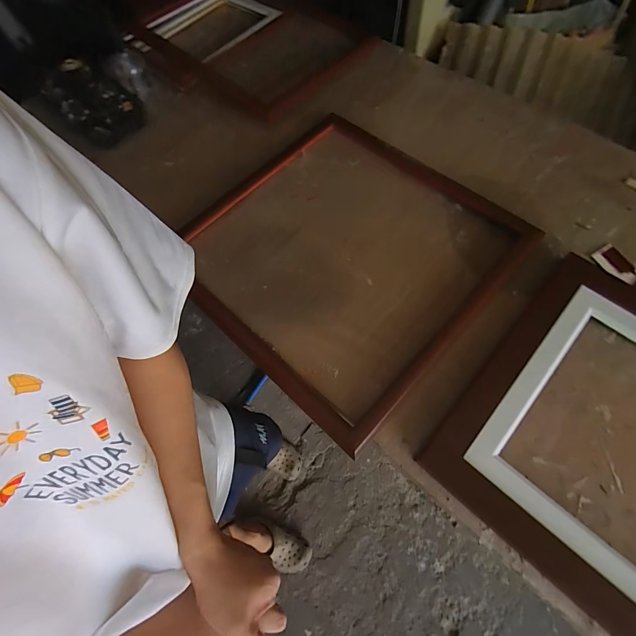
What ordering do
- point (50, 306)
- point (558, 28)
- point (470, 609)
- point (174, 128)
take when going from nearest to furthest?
point (50, 306)
point (174, 128)
point (470, 609)
point (558, 28)

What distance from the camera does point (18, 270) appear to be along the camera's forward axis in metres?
0.146

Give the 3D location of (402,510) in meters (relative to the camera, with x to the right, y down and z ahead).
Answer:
(0.299, 0.681, 1.184)

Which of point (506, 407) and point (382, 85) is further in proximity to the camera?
point (382, 85)

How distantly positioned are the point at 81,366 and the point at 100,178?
0.409 feet

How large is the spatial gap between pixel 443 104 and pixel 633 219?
52.1 cm

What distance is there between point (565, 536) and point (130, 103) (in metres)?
1.338

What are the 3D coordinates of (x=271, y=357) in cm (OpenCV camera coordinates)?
(-8.8, 7.4, 62.7)

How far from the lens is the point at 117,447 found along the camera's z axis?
0.705 feet

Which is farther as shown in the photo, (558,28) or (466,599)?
(558,28)

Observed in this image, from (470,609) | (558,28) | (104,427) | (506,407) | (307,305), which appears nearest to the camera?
(104,427)

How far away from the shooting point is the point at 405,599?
3.548 ft

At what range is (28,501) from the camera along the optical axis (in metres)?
0.206

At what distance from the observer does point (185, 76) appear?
92.6 centimetres

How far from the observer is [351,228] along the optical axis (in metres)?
0.717

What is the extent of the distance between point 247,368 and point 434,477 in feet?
3.264

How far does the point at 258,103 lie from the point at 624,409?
103.1cm

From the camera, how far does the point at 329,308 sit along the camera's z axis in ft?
2.180

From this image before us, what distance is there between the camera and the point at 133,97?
3.052 ft

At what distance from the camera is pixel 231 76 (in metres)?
0.925

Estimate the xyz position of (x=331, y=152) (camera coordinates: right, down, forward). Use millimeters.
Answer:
(33, -408, 825)

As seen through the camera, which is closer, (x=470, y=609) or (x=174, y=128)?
(x=174, y=128)

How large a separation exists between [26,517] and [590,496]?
0.692 meters
